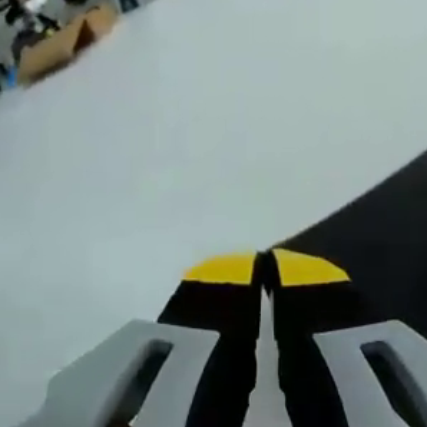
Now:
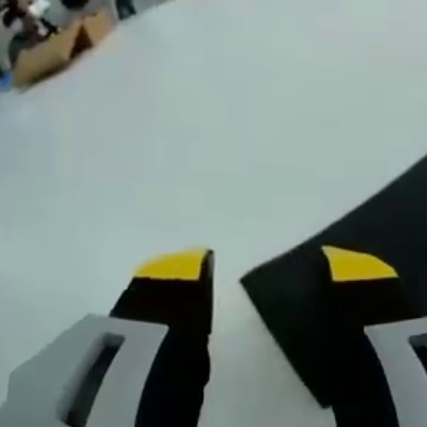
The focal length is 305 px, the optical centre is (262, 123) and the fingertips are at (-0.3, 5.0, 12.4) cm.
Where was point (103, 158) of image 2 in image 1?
[107, 153]
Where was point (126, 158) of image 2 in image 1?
[131, 152]
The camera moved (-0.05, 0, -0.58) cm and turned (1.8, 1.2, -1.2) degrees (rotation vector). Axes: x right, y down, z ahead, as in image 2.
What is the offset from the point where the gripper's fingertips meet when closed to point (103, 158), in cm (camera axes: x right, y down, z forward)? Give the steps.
In image 1: (107, 153)
Lens distortion: too large to triangulate
Depth by eye ~ 31.1 cm
Right of the camera ~ -18.0 cm
Down from the camera ~ 4.0 cm
From the fingertips = (right, down, depth) - fingertips = (-18.0, 4.0, 31.1) - (-0.3, 5.0, 12.4) = (-17.7, -1.0, 18.7) cm
If I closed now, would that point be between the fingertips? no
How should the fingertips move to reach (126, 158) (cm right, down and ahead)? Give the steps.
In image 1: (131, 152)
Lens distortion: too large to triangulate
Depth by eye ~ 29.5 cm
Right of the camera ~ -14.2 cm
Down from the camera ~ 3.7 cm
From the fingertips = (right, down, depth) - fingertips = (-14.2, 3.7, 29.5) - (-0.3, 5.0, 12.4) = (-13.9, -1.3, 17.1) cm
If I closed now, would that point be between the fingertips? no
